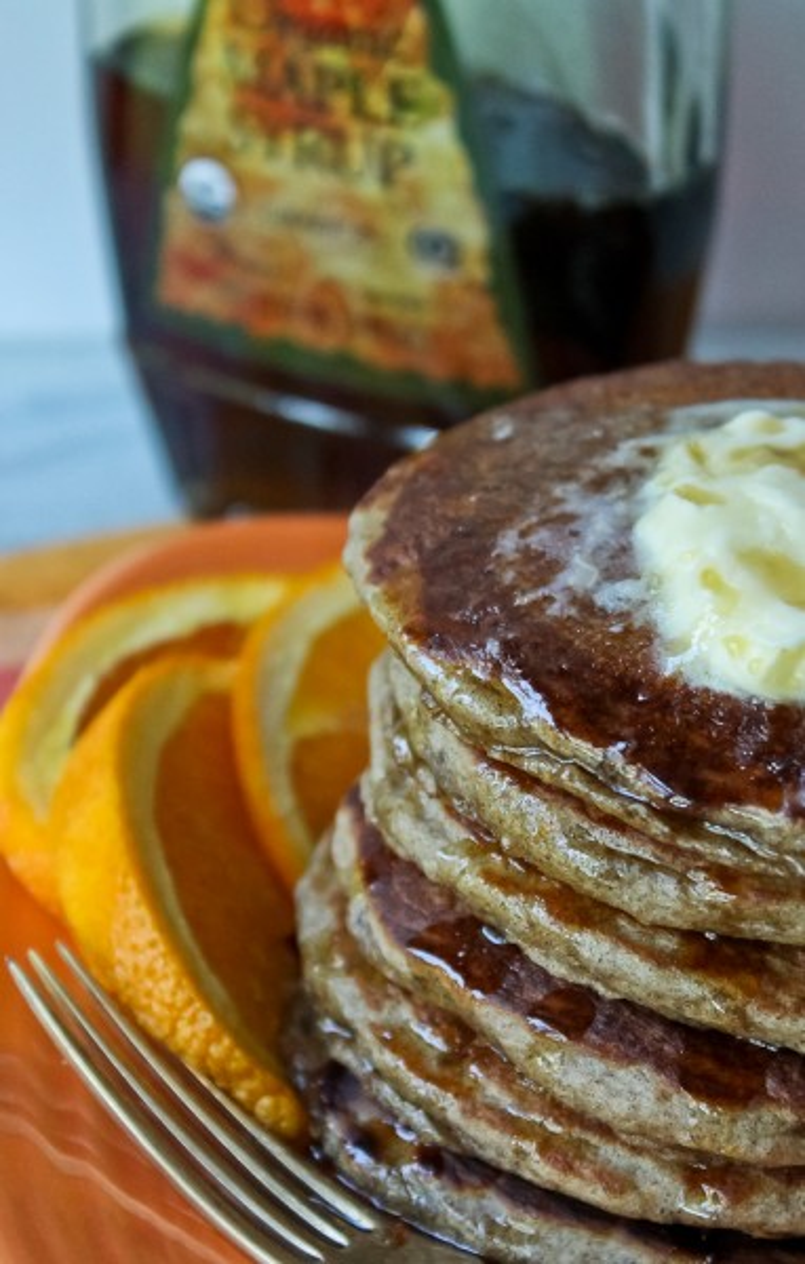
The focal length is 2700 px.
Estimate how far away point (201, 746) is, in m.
0.35
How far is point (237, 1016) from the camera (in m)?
0.32
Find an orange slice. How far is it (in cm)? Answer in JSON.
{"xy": [178, 881], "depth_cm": 32.4}
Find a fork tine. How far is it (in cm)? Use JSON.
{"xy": [230, 1111], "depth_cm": 30.8}
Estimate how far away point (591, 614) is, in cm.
28.6
